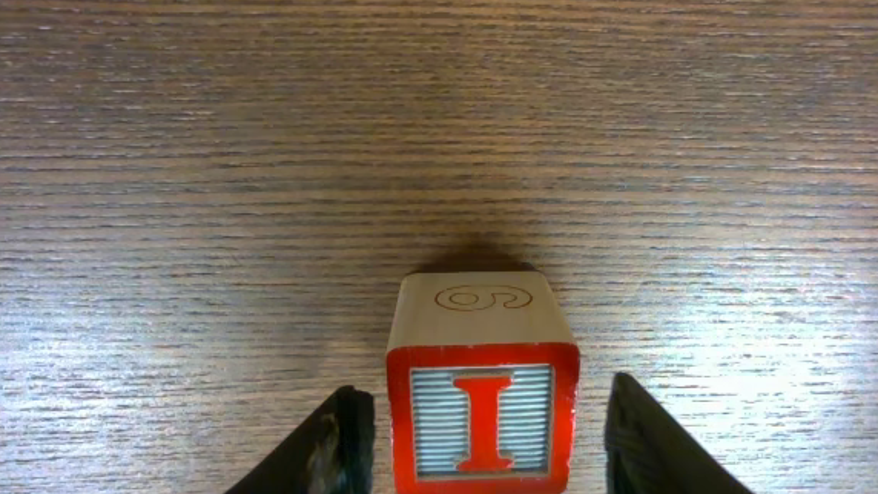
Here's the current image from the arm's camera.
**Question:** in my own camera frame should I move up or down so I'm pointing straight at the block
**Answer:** up

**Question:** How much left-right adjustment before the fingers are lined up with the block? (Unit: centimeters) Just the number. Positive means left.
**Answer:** -0.3

